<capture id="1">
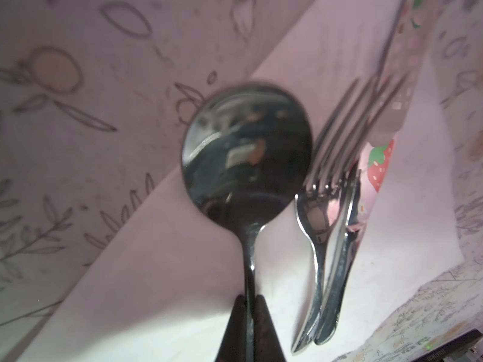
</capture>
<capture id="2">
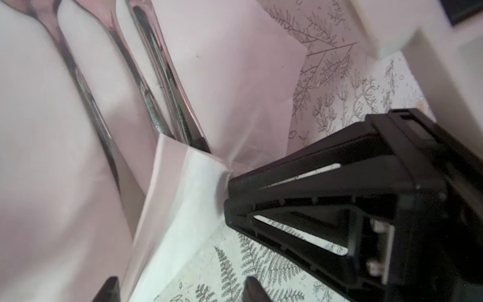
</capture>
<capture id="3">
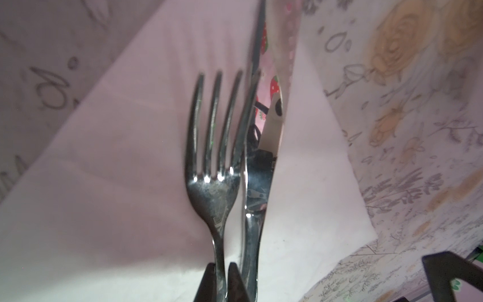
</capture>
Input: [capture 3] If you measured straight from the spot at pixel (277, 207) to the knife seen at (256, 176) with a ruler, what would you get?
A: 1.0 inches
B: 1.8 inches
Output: A
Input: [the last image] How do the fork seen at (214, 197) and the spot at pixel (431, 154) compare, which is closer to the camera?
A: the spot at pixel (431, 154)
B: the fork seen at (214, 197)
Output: B
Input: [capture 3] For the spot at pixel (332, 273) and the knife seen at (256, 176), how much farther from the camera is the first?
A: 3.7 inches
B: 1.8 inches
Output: A
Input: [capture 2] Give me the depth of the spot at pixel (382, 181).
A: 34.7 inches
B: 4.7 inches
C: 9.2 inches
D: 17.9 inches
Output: B
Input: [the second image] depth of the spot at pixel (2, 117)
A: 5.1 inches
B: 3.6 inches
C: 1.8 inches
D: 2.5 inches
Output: B
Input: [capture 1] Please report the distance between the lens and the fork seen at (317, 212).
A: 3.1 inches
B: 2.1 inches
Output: A
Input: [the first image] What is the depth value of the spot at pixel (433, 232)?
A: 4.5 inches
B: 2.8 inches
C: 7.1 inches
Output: A
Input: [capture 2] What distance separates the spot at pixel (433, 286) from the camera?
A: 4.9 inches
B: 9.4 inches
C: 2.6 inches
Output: A
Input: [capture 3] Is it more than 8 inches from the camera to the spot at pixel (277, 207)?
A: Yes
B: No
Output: B
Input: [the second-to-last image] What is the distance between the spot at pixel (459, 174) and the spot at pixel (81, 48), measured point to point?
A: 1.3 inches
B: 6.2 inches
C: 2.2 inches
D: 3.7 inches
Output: B
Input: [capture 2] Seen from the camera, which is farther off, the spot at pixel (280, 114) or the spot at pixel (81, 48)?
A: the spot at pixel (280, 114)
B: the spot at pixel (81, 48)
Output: A
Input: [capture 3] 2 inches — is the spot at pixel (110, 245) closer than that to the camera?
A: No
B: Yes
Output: A
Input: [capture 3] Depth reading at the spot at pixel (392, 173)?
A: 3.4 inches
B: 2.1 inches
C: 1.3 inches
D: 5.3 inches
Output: D
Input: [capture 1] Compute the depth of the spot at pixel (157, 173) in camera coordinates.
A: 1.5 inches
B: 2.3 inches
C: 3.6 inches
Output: B
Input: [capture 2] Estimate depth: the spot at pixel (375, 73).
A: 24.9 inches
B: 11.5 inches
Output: B
